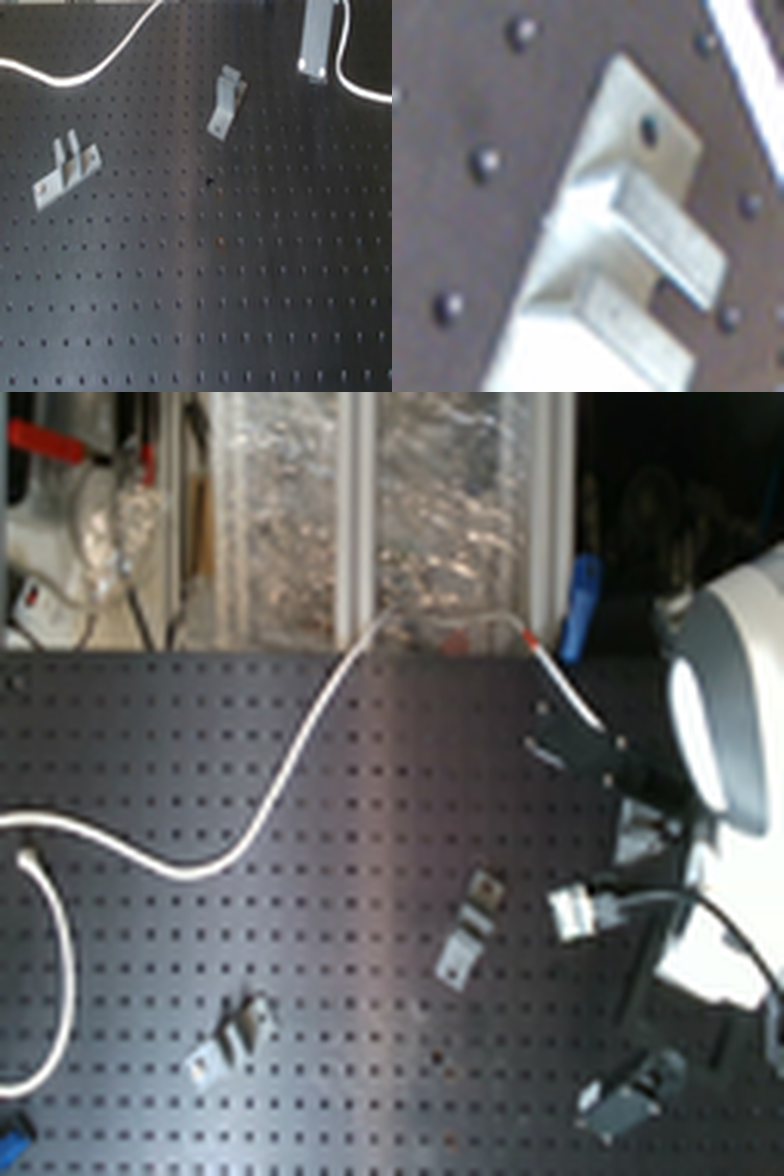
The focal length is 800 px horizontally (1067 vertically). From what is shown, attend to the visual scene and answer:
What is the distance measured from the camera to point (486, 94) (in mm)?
174

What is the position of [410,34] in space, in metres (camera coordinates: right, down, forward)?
(-0.037, -0.026, 0.165)

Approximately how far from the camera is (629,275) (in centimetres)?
18.5

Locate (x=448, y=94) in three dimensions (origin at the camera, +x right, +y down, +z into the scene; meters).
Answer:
(-0.030, -0.016, 0.169)

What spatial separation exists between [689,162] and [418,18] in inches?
2.85

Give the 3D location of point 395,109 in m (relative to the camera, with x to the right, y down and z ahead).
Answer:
(-0.040, -0.014, 0.163)

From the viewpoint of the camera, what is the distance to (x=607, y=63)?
0.627 feet

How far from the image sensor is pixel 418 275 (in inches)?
6.39

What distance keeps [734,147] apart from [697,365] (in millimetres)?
45

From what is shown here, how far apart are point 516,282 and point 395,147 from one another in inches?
1.36

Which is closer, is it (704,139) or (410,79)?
(410,79)

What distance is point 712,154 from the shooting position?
8.15 inches

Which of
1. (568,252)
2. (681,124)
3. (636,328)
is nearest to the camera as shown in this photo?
(636,328)

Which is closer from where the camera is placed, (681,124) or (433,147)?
(433,147)

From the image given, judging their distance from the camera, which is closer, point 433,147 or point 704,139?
point 433,147

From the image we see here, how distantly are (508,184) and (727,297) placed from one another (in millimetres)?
66

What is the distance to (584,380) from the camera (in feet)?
0.577

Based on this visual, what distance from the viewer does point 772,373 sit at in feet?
0.700

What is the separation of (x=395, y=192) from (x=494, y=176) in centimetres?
2.3

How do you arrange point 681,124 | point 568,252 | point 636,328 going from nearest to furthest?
point 636,328, point 568,252, point 681,124

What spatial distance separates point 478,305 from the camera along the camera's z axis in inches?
6.65

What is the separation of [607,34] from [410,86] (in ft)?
0.167

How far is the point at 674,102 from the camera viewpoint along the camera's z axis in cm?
20.2
